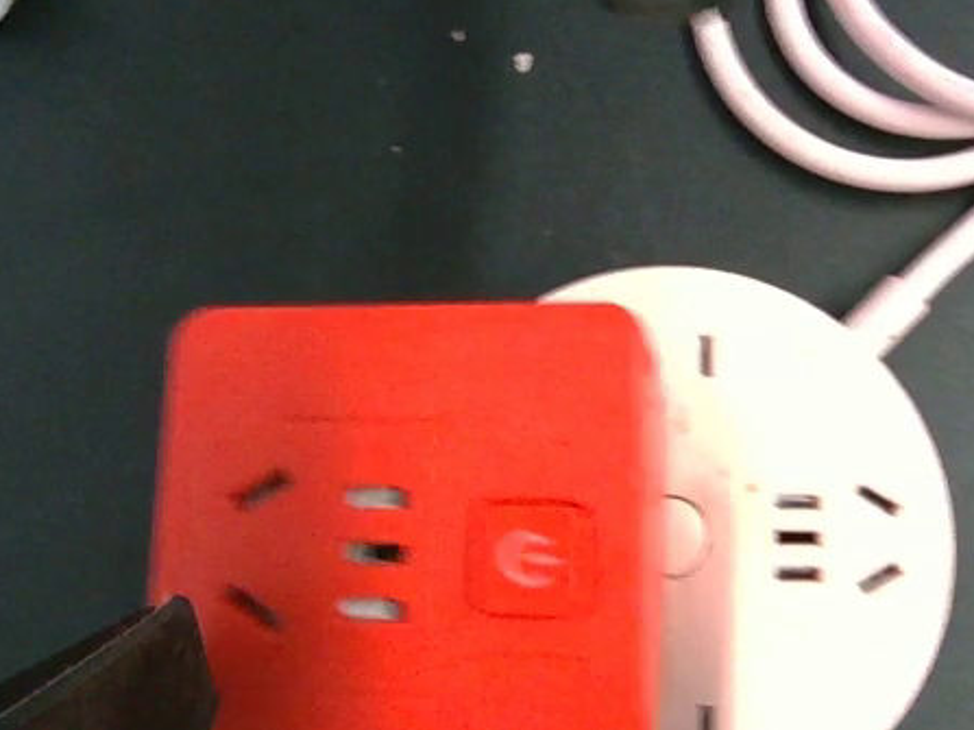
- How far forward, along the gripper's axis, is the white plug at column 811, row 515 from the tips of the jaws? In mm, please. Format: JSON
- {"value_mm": 56}
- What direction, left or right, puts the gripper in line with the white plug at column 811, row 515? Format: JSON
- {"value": "right"}
